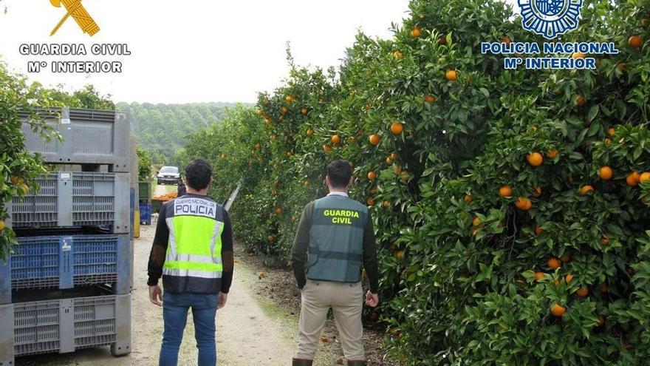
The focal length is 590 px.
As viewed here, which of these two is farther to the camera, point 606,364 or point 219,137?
point 219,137

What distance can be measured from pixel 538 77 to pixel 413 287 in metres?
1.95

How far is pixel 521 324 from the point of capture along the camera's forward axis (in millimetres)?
3619

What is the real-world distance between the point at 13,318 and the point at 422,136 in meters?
3.74

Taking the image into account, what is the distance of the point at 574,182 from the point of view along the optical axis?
3.76 metres

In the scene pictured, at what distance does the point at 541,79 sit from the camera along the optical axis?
4.46m

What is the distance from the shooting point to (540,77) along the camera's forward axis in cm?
450

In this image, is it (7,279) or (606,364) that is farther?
(7,279)

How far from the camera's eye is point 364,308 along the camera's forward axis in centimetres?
664

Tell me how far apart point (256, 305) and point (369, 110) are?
378 cm

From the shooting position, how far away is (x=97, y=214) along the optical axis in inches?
213

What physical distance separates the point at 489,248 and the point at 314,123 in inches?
203

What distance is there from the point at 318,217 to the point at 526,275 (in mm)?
1525

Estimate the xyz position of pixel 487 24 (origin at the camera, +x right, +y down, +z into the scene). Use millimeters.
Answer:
(1390, -1355, 5016)

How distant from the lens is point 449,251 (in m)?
4.11

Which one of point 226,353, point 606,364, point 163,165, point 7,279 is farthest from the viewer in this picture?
point 163,165

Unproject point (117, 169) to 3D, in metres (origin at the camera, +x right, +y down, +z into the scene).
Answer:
(-1.94, -0.12, 5.50)

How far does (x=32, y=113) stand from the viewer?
4758mm

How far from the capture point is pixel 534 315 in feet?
11.3

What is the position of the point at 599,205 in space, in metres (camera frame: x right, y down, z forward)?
(1.66, 0.13, 3.56)

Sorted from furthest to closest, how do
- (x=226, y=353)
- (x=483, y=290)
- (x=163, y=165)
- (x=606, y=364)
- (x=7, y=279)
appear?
(x=163, y=165) > (x=226, y=353) > (x=7, y=279) > (x=483, y=290) > (x=606, y=364)

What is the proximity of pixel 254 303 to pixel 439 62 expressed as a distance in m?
4.81

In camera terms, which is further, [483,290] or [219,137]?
[219,137]
